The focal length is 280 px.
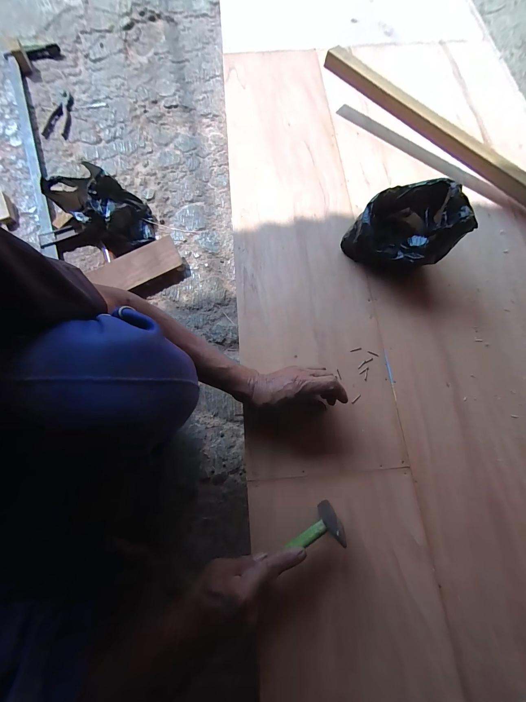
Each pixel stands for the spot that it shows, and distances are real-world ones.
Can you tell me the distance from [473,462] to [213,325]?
0.534m

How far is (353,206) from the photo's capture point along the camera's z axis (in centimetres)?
61.9

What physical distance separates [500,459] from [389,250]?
38.5 centimetres

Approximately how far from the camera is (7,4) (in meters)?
0.970

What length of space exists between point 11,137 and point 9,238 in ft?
3.053

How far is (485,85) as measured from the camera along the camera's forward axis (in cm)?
73.4

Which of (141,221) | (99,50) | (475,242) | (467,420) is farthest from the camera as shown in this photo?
(99,50)

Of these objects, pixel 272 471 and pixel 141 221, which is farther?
pixel 141 221

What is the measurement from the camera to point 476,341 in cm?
50.6

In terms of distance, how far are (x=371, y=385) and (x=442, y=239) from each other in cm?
26.5

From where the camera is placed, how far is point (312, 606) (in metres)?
0.368

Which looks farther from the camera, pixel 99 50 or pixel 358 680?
pixel 99 50

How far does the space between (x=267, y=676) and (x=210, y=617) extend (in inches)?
5.11

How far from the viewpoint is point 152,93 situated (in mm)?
874

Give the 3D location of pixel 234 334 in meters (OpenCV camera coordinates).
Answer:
(-0.063, -0.038, 0.622)

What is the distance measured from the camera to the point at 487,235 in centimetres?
57.2

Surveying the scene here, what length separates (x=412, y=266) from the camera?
0.516 m

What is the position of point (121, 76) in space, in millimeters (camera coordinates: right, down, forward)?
(-455, -881, 901)

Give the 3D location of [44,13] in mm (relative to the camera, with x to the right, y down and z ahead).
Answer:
(-767, -1182, 981)

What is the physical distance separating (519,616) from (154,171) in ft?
3.761

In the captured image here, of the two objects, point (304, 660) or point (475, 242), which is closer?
point (304, 660)

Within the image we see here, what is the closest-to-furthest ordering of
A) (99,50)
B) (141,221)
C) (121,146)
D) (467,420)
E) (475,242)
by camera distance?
(467,420), (475,242), (141,221), (121,146), (99,50)

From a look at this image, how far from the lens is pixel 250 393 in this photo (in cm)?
40.8
